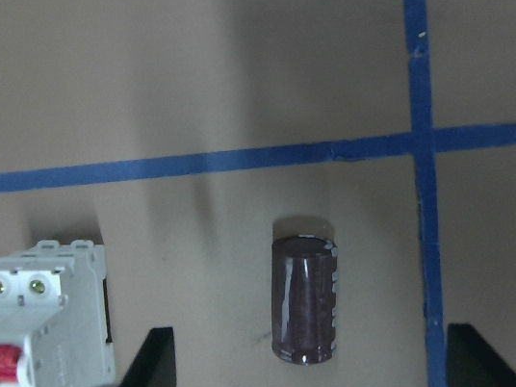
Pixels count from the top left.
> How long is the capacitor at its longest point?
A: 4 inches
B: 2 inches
B
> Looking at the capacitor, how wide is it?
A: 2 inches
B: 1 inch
B
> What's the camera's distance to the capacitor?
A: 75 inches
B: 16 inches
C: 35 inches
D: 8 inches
D
